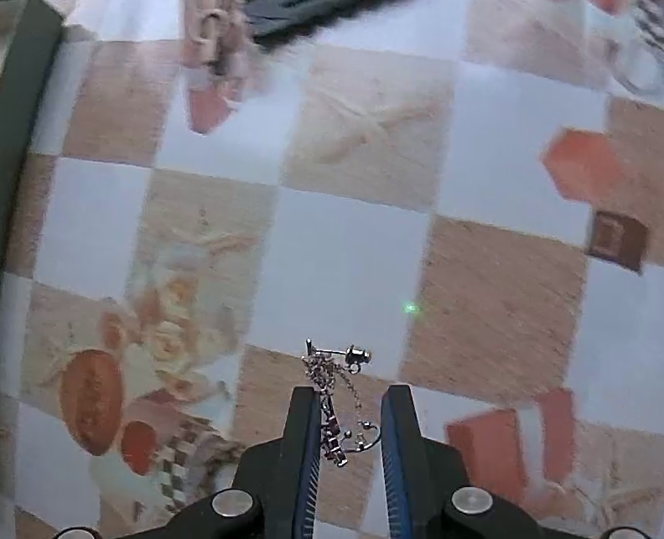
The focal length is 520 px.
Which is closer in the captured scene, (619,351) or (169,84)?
(619,351)

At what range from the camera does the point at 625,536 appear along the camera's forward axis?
6.1cm

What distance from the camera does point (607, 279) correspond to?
7.10 inches

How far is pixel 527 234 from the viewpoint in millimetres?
189

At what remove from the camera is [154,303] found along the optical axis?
22.2cm

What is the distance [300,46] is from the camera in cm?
21.5

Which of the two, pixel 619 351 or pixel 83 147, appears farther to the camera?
pixel 83 147

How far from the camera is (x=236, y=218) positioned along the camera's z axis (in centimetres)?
21.6

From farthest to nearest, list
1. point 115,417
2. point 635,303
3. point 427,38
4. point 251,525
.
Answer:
point 115,417
point 427,38
point 635,303
point 251,525

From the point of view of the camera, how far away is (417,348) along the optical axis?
0.20m

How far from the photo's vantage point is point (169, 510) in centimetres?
21.4

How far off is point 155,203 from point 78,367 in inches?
3.55

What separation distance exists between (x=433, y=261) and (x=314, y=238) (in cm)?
4.8

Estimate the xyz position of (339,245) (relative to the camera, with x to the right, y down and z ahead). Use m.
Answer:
(0.003, -0.010, 0.205)

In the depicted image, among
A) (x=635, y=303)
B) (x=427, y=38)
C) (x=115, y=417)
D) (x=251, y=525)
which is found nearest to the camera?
(x=251, y=525)

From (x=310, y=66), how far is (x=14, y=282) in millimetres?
191

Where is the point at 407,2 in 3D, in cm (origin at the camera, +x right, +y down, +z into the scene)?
(3.3, -11.9, 20.6)

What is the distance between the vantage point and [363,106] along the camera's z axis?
0.21 metres

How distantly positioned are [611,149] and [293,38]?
146 millimetres

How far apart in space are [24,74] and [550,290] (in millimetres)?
279

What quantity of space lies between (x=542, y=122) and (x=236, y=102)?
132 millimetres

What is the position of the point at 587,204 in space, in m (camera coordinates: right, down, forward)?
(0.100, -0.026, 0.184)

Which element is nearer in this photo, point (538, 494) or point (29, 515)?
point (538, 494)
